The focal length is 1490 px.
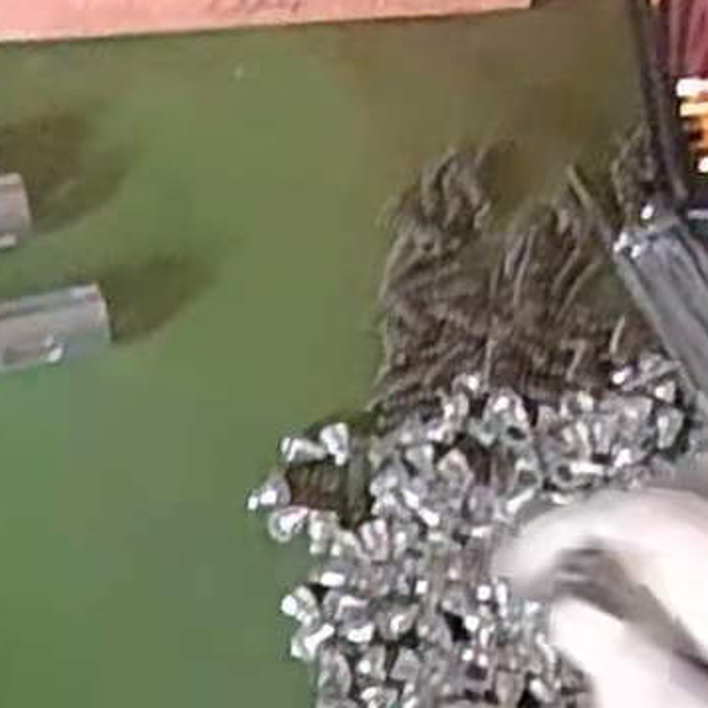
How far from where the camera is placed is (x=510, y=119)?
0.443m

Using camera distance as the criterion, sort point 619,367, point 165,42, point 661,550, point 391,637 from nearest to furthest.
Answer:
point 661,550
point 391,637
point 619,367
point 165,42

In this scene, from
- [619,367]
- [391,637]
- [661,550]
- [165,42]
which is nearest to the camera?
[661,550]

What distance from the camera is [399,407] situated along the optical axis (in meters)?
0.381

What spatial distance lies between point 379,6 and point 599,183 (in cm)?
8.8

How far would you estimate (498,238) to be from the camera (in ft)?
1.358

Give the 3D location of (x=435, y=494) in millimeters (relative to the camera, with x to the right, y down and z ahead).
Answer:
(20, 34, 367)

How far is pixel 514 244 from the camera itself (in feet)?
1.357

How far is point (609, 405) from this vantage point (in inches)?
15.24

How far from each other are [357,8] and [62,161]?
10.4 centimetres

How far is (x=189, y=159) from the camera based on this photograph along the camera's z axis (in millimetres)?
424

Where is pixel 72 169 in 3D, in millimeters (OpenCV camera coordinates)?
(-79, -52, 416)

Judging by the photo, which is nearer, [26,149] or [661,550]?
[661,550]

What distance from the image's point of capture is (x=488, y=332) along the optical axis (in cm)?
39.7

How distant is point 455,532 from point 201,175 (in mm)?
129

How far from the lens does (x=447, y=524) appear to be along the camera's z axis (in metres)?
0.363

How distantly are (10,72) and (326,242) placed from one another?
0.368 ft

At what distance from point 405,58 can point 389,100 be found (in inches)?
0.71

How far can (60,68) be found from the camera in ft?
1.442

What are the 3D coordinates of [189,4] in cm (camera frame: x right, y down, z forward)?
(-4.9, -10.4, 44.1)

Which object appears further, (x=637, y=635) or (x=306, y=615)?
(x=306, y=615)

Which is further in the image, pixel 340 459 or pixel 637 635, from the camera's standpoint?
pixel 340 459

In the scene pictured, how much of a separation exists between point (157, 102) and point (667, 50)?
147 mm
